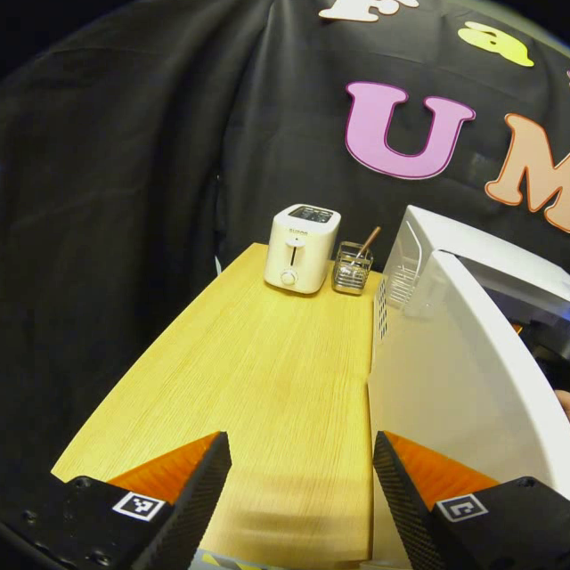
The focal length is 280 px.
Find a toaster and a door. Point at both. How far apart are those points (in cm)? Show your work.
Toaster: pixel (302, 247), depth ≈ 51.8 cm
Door: pixel (475, 389), depth ≈ 15.8 cm
Offset across the image ≈ 23.1 cm
Depth offset = 51.8 − 15.8 = 36.0 cm
Straight-line distance = √(offset across the image² + depth offset²) = √(23.1² + 36.0²) = 42.8 cm
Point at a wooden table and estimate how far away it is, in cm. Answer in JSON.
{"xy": [261, 380], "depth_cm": 37.3}
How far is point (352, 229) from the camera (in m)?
0.73
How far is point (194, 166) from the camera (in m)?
0.57
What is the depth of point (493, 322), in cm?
17.0
